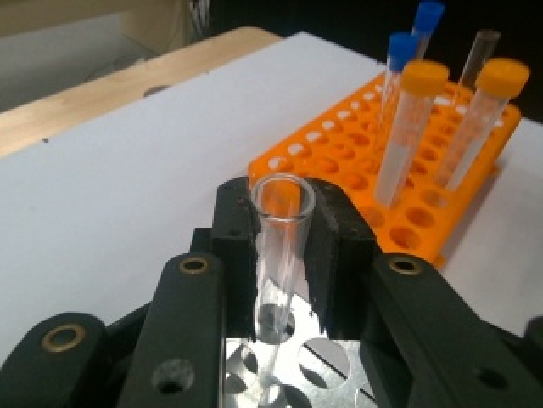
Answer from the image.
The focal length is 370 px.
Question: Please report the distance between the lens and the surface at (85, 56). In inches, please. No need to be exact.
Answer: ~71 inches

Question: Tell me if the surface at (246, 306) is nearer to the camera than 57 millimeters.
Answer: no

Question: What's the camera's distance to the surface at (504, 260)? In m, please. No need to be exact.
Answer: ~0.28 meters

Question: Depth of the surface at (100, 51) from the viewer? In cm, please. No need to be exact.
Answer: ~185 centimeters

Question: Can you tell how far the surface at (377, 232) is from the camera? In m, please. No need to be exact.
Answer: ~0.22 meters

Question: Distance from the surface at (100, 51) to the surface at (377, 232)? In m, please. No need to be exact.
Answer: ~2.06 meters

